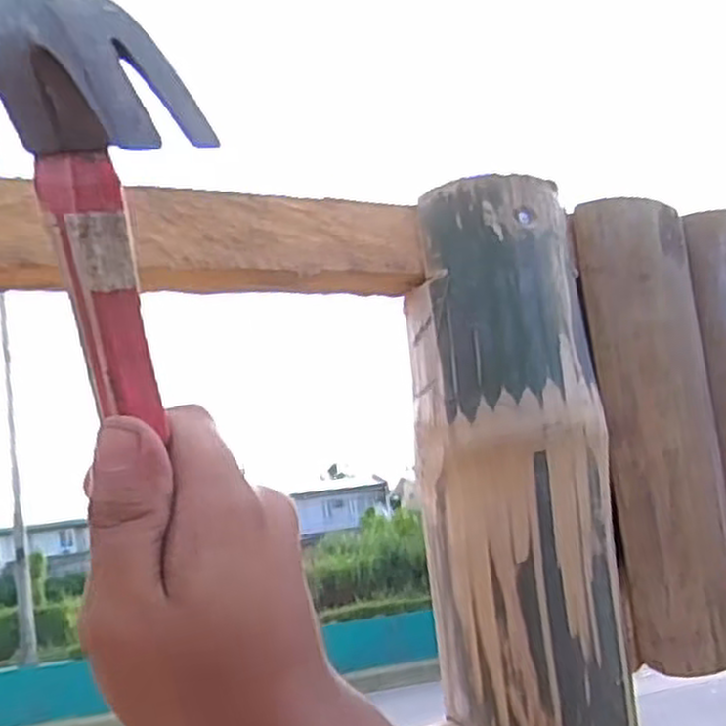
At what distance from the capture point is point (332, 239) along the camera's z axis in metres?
0.405

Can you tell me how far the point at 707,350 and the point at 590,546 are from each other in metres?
0.161

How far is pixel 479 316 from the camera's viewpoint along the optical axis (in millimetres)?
388

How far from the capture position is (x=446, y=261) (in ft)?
1.313

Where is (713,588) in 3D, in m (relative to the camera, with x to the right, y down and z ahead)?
(0.201, 0.127, 0.394)

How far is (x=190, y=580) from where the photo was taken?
0.221 m

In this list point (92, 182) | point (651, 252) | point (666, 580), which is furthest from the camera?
point (651, 252)

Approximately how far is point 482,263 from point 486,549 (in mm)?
145

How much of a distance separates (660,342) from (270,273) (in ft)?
0.712

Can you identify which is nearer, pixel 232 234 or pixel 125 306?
pixel 125 306

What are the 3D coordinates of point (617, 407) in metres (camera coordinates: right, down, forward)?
(0.145, 0.025, 0.415)

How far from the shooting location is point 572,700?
13.26 inches

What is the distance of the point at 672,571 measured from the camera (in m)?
0.391

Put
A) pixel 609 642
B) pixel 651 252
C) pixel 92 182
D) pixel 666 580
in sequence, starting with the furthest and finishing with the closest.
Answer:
pixel 651 252, pixel 666 580, pixel 609 642, pixel 92 182

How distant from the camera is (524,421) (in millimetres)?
370

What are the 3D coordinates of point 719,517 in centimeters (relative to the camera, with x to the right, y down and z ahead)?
(21.0, 8.8, 41.0)

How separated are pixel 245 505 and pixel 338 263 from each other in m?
0.188

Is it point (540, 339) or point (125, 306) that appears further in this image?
point (540, 339)

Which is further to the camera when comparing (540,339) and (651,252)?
(651,252)

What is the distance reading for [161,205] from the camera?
1.259 ft

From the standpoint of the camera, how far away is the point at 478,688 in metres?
0.354

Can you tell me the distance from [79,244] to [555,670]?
270 millimetres

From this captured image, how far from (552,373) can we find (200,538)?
214mm
